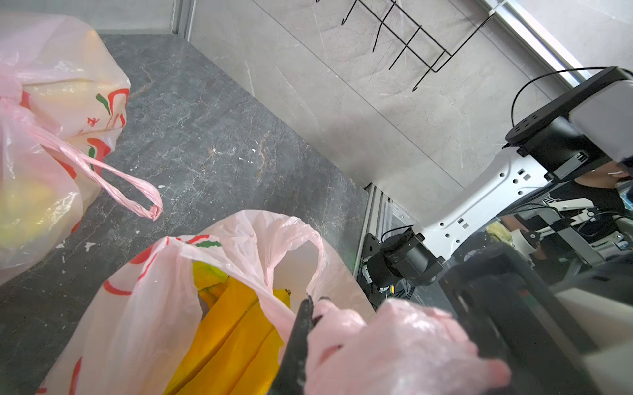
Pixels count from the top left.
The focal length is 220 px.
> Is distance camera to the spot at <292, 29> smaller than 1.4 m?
yes
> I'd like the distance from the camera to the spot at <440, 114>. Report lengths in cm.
57.6
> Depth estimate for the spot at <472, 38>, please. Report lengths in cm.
48.1
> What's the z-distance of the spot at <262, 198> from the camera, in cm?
44.6
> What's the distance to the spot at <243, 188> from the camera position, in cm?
43.3
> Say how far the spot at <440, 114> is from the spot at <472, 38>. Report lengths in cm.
16.0
